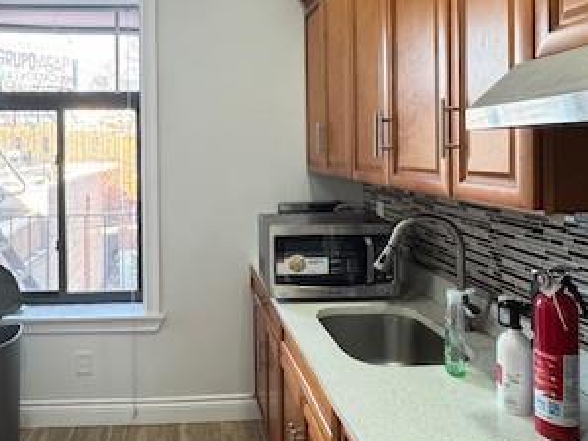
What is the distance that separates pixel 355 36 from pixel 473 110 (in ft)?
3.71

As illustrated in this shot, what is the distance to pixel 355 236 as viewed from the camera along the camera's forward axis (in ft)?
7.36

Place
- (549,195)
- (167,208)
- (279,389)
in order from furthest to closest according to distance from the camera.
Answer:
(167,208), (279,389), (549,195)

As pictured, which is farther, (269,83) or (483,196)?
(269,83)

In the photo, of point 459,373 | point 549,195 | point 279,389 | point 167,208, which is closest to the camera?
point 549,195

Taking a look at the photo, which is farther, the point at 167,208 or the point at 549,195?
the point at 167,208

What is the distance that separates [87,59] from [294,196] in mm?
1359

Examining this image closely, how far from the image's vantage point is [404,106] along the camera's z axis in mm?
1649

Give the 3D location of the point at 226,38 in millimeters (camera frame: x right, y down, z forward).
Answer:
(-358, -953, 2687)

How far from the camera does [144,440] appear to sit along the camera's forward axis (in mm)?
2723

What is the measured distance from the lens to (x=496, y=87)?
3.38 feet

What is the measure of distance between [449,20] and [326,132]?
1.15 meters

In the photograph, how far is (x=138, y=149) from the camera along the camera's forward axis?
280cm

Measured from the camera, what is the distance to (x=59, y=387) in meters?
2.77

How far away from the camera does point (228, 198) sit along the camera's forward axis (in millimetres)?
2807

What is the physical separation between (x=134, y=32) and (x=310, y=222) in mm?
1474

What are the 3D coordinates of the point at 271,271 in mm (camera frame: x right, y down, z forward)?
(-109, 192, 2242)

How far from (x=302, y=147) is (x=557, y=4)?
6.27 ft

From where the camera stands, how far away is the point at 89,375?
2787mm

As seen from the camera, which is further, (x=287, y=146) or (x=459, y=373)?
(x=287, y=146)

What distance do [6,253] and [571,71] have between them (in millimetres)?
2786

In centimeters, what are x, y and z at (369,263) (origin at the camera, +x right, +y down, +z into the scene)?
(28, 15, 225)

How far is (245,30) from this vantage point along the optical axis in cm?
270
